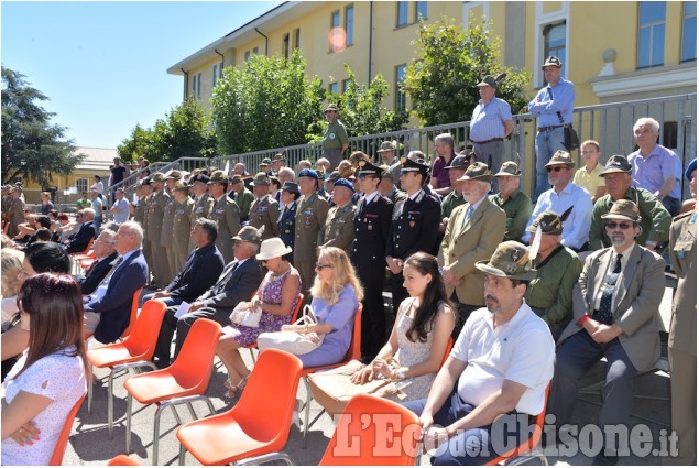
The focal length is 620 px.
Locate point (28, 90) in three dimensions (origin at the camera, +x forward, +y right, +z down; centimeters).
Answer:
(5922, -3052, -1359)

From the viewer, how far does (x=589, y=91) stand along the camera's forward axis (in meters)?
15.7

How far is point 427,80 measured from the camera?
1408 cm

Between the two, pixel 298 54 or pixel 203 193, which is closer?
pixel 203 193

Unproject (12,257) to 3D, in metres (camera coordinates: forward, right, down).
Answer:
(4.75, -2.57, 0.18)

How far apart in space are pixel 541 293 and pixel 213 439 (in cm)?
273

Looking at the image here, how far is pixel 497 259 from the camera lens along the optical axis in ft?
11.9

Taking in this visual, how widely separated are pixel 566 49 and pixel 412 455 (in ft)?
50.2

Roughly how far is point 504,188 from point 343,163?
3196mm

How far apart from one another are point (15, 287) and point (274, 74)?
16561 millimetres

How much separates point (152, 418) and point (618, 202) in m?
4.08

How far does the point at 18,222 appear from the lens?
1742 cm

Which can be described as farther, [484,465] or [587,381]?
[587,381]

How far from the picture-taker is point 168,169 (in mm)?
19938

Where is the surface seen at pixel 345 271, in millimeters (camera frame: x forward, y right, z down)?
(5070, -36, 304)

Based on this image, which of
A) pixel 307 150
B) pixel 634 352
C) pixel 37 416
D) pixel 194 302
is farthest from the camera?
pixel 307 150

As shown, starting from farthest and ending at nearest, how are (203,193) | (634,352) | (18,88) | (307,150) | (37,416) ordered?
1. (18,88)
2. (307,150)
3. (203,193)
4. (634,352)
5. (37,416)

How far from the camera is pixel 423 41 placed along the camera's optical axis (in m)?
14.2

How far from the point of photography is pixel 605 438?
4.12m

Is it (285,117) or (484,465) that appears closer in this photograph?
(484,465)

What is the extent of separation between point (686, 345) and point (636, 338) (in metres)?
0.35

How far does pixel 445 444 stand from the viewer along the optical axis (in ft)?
10.6

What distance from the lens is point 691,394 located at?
3.98 metres
